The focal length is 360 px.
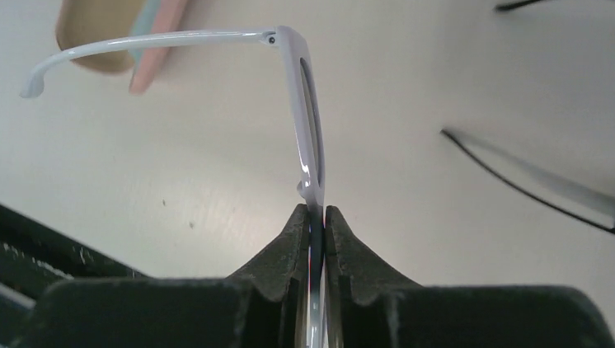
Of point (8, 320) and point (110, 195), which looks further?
point (8, 320)

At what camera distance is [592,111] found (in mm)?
245

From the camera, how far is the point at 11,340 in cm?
40.5

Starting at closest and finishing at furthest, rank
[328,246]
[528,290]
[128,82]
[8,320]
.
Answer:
[528,290] < [328,246] < [128,82] < [8,320]

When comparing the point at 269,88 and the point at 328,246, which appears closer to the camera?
the point at 328,246

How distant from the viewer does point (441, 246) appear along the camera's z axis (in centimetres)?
28.5

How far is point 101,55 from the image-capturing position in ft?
1.03

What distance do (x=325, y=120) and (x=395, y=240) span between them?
0.12 m

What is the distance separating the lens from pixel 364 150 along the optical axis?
288 millimetres

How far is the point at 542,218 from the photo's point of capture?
0.26m

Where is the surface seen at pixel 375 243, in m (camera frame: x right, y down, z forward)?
(0.058, 0.059, 0.298)

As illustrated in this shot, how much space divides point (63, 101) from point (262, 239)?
23.7cm

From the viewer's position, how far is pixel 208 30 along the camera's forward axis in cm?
29.2

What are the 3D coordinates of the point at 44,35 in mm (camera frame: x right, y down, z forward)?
(-250, -132, 344)

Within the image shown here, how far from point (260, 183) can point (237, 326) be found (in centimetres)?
28.5

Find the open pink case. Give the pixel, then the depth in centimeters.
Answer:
[118, 6], 30.5 centimeters

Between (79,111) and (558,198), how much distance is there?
426mm

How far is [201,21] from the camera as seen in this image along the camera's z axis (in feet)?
1.00
